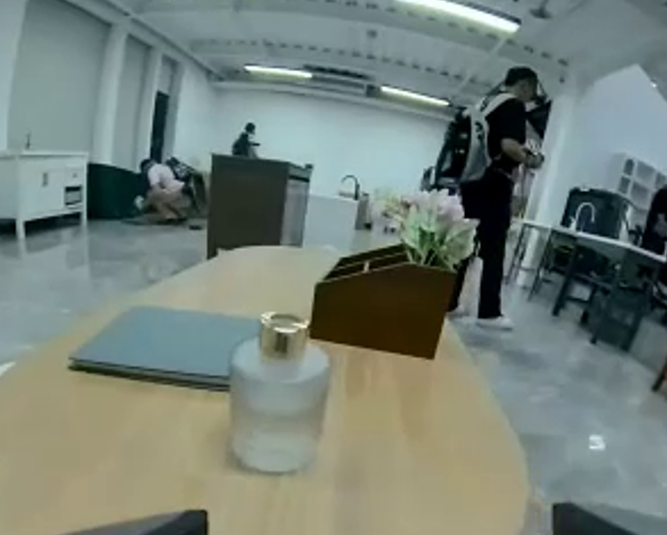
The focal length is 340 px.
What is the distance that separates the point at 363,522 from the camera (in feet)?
0.557

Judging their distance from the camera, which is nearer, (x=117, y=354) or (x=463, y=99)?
(x=117, y=354)

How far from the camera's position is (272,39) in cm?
455.6

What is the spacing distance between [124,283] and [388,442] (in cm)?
205.3

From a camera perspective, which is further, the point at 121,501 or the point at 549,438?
the point at 549,438

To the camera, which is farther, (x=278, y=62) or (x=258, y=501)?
(x=278, y=62)

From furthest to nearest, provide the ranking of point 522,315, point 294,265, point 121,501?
1. point 522,315
2. point 294,265
3. point 121,501

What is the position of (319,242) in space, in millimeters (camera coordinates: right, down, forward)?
(-135, -249, 3424)

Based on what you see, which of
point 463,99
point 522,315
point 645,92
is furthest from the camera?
point 463,99

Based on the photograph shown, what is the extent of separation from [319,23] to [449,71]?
1820 mm

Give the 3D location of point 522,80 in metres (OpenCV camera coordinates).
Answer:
(1.007, -1.090, 1.698)

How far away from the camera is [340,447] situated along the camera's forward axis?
0.235 metres

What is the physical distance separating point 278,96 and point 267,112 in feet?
0.954

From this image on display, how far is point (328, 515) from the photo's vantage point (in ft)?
0.567

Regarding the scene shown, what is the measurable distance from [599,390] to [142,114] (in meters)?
5.879

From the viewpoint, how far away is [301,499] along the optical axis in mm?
183

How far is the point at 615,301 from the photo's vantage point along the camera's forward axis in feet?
6.901

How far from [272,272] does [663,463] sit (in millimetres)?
1539

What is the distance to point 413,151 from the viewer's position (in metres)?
5.173

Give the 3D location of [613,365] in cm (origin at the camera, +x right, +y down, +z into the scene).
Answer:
(175.7, 55.3, 168.4)

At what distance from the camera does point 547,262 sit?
9.852 feet

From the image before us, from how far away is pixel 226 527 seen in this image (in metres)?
0.157

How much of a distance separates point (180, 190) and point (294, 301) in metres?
3.583
